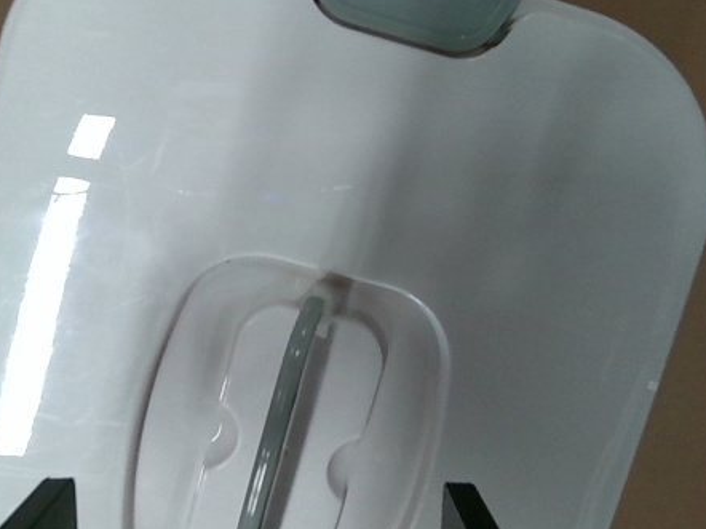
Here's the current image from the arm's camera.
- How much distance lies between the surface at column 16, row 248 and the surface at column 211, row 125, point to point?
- 8.0 cm
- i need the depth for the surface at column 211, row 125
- 21.6 cm
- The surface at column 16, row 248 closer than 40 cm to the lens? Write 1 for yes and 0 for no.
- 1
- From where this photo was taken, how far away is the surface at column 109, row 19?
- 20.6 cm
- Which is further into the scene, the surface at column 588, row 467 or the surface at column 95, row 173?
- The surface at column 588, row 467
